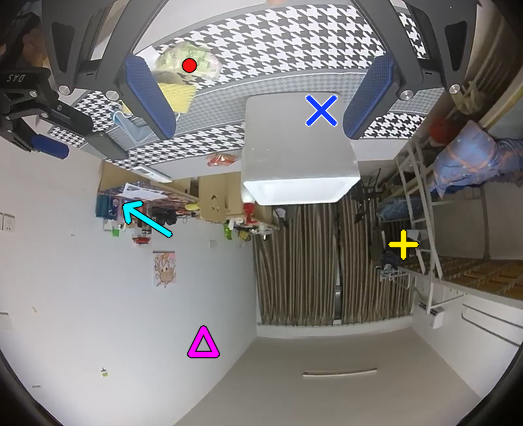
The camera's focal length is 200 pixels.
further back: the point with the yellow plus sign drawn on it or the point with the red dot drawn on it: The point with the yellow plus sign drawn on it
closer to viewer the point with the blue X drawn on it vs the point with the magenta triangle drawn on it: The point with the blue X drawn on it
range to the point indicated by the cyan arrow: 1133 mm
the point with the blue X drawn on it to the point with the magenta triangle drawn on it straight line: 2589 mm
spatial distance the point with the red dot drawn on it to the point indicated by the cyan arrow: 1243 mm
